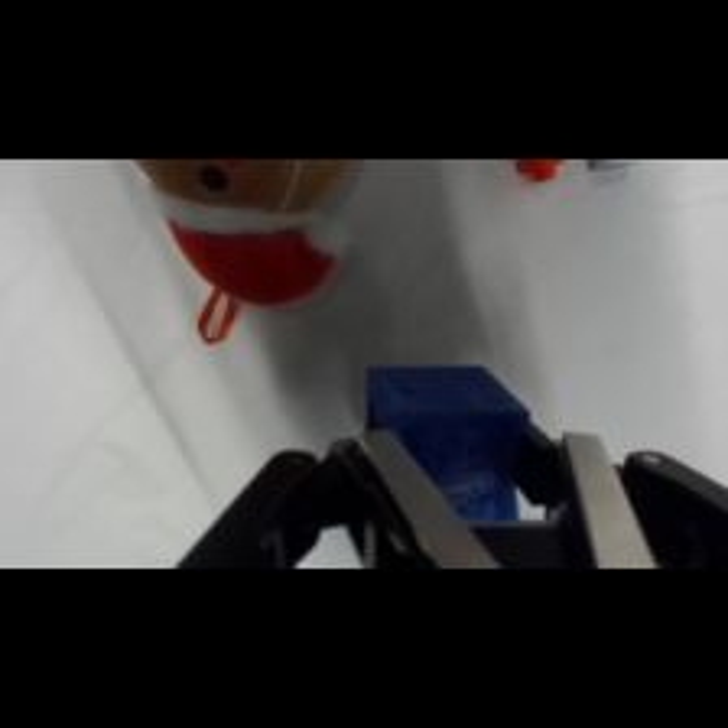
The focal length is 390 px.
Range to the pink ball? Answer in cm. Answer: I can't find the pink ball in this picture.
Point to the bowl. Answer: I can't answer that: there isn't a bowl in the photo.
Can you see the small solid bright-blue cube? Answer: yes
